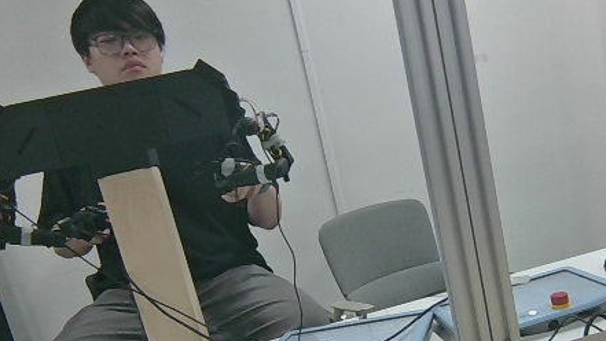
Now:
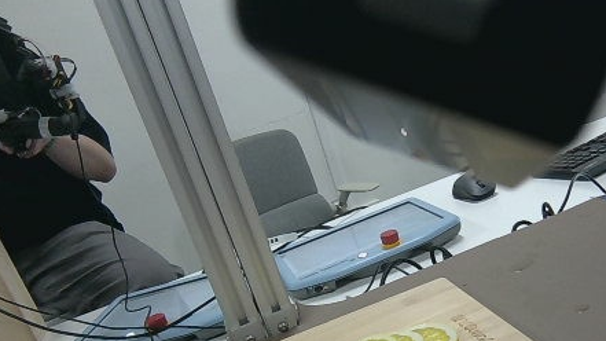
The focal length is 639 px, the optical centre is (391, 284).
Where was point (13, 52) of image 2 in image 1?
[234, 109]
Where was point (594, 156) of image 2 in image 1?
out of view
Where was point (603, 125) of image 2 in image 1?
out of view
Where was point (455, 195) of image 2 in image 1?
out of view
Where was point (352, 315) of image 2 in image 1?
out of view
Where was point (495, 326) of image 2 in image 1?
out of view
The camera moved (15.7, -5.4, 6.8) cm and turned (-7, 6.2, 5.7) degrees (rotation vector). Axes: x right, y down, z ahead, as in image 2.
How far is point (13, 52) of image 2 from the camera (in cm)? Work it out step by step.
Match in image 1: (234, 109)
Lens distortion: small
Without the rotation = (234, 109) rotated by (7, -6.2, -5.7) degrees = (128, 35)
Shift in x = 128 − 13 = 115 px
Pixels from centre = 128 − 391 = -263 px
Depth = (focal length × move right − pixels from centre × move ahead) / shift = (639 × 15.7 − (-263) × 6.8) / 115 = (10032.3 − (-1788.4)) / 115 = 11820.7 / 115 = 102.8 cm
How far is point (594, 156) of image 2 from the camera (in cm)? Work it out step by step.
Match in image 1: out of view, so can't triangulate
Depth ≈ 117.2 cm
